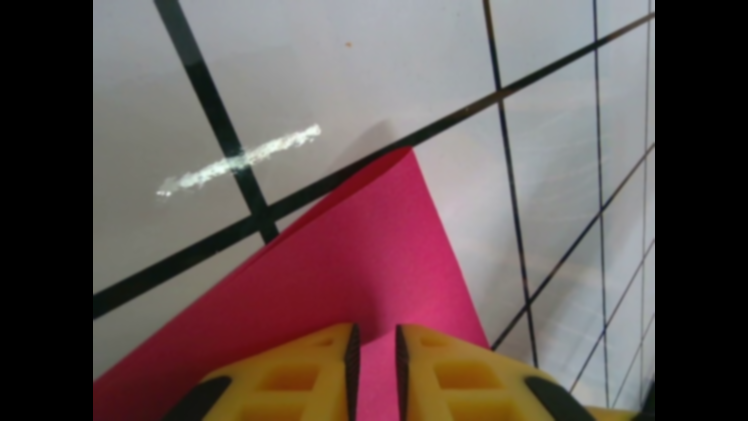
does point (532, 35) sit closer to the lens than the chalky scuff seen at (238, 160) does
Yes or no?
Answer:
No.
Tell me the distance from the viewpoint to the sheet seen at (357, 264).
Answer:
0.089 meters.
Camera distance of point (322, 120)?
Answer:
0.082 meters.
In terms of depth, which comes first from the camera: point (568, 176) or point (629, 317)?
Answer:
Point (568, 176).
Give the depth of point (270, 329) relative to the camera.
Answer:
0.076 meters.
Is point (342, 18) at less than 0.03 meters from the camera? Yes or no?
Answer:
No.
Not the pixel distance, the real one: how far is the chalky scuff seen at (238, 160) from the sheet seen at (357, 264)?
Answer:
0.038 meters.
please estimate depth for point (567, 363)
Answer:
0.214 meters.
